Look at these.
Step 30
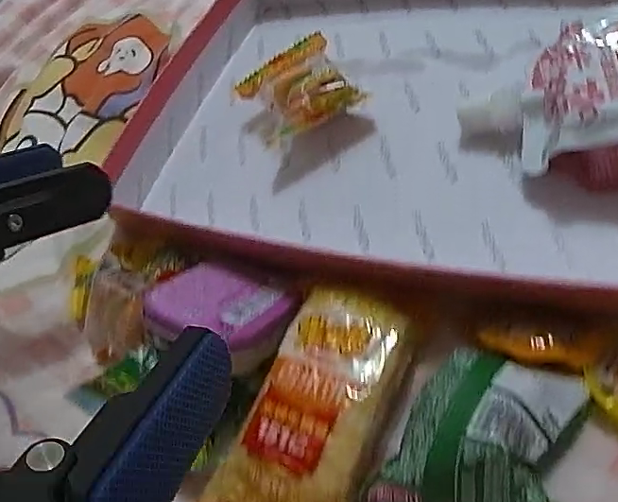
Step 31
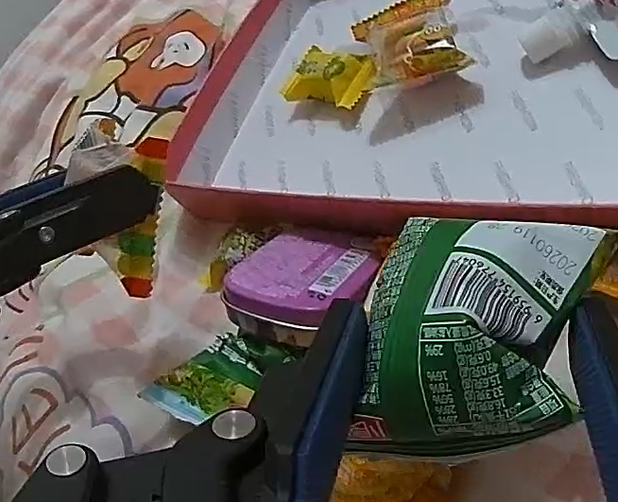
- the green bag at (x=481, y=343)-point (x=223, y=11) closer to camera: the green bag at (x=481, y=343)
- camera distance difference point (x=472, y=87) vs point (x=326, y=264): 31 mm
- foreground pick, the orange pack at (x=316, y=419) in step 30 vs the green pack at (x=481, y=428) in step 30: the green pack
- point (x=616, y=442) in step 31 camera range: 76 mm
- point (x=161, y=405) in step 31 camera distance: 196 mm
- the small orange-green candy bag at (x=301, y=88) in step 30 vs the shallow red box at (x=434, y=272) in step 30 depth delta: 82 mm
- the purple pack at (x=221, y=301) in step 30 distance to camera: 206 mm
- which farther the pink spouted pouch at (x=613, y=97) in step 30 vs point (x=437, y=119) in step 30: point (x=437, y=119) in step 30
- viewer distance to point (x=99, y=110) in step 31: 394 mm
